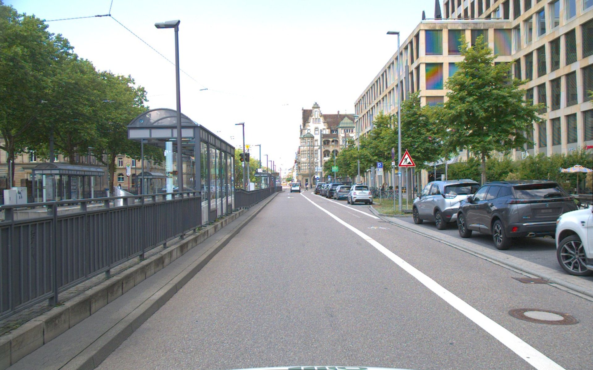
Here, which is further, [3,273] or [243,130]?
[243,130]

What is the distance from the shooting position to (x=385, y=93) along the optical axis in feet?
259

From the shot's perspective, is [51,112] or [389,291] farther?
[51,112]

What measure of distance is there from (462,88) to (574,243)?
16784mm

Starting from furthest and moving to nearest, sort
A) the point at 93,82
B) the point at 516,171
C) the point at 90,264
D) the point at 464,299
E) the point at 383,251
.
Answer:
the point at 93,82 > the point at 516,171 > the point at 383,251 > the point at 464,299 > the point at 90,264

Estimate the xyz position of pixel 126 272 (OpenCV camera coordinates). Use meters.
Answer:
(-2.29, 1.14, 6.56)

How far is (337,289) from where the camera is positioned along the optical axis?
24.2 feet

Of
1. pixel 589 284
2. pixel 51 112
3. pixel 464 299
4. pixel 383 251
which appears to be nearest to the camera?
pixel 464 299

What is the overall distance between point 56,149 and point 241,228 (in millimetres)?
51385

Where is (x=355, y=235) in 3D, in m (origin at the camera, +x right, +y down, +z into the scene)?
(1.65, 1.56, 15.31)

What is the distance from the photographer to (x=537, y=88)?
53.1 metres

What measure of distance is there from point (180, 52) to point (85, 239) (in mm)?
6742

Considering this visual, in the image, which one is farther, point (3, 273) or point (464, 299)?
point (464, 299)

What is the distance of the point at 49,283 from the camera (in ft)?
15.1

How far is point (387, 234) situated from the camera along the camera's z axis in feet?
52.5

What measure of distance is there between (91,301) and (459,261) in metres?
7.43

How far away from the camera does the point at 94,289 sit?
5.53m

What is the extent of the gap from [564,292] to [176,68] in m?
8.63

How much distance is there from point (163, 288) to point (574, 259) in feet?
22.2

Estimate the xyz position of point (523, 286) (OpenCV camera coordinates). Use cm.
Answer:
(347, 156, 779)

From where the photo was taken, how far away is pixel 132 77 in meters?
77.5

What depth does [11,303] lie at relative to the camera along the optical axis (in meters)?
4.01

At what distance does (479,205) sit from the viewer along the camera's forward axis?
13.1 m
